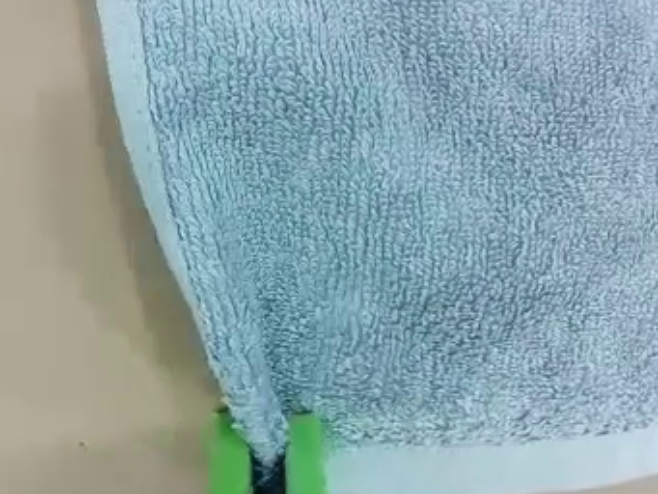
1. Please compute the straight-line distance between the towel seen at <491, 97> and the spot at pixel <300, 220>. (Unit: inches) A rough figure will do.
Looks like 2 in.
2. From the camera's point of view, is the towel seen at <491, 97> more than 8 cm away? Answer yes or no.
Yes.
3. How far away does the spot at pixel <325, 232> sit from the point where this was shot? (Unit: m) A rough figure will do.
The camera is 0.13 m from the spot at pixel <325, 232>.
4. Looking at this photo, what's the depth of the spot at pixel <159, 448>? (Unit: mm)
I'd say 151 mm.
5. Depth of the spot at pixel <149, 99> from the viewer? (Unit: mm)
That's 124 mm.
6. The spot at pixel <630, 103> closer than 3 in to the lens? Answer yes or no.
No.
